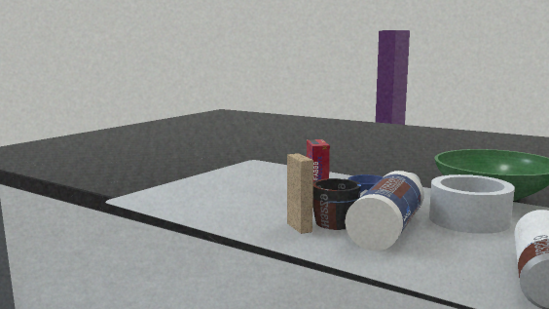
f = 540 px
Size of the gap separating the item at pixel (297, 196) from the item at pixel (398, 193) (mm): 50
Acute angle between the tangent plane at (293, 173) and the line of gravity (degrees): 0
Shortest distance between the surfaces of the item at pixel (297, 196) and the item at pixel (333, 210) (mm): 11
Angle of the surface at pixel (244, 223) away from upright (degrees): 90
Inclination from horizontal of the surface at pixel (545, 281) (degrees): 90
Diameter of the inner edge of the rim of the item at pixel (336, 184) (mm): 52
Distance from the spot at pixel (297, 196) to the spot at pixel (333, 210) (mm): 47
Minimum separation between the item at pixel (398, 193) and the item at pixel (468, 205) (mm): 9
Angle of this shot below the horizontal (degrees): 12
